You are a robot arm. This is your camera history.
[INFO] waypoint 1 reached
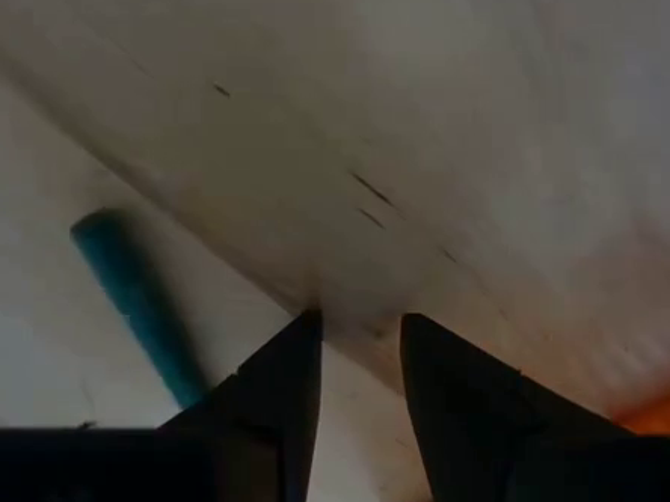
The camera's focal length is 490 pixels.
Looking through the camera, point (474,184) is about 3.9 inches away.
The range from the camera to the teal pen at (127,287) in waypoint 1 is 3.8 inches.
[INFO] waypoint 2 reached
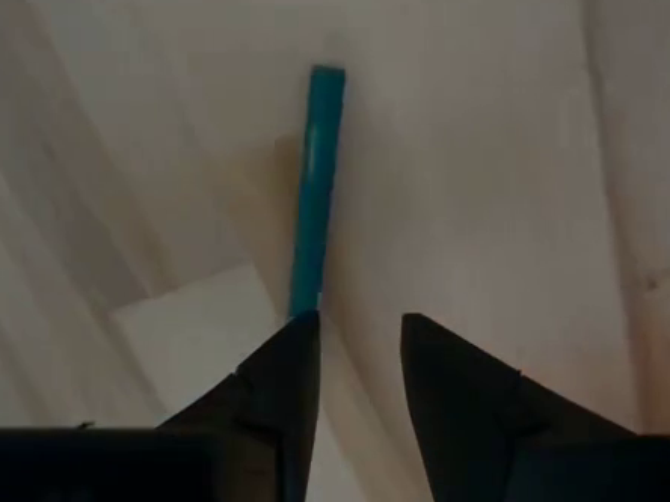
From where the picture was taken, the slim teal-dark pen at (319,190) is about 4.7 inches away.
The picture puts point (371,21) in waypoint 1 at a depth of 3.2 inches.
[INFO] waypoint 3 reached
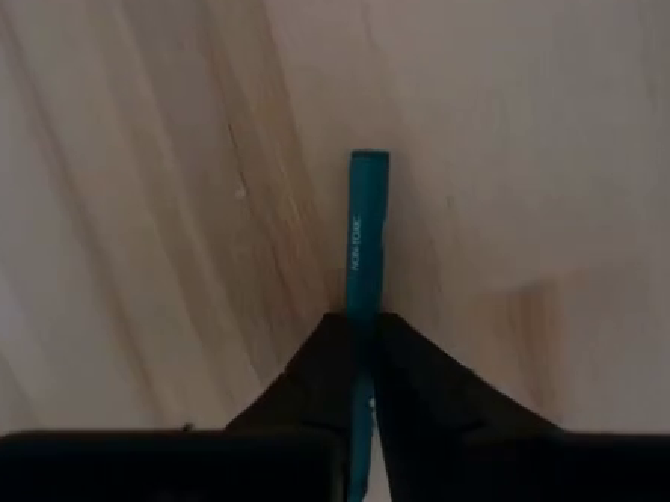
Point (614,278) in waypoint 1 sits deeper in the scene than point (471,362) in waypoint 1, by 1.4 inches.
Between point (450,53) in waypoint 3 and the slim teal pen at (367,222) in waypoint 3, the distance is 1.4 inches.
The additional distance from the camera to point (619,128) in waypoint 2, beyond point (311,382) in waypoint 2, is 1.7 inches.
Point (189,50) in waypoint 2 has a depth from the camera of 4.3 inches.
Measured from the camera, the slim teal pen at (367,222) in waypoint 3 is 3.8 inches away.
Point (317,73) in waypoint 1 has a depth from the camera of 3.3 inches.
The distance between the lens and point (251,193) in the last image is 3.9 inches.
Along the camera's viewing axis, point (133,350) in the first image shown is 4.2 inches out.
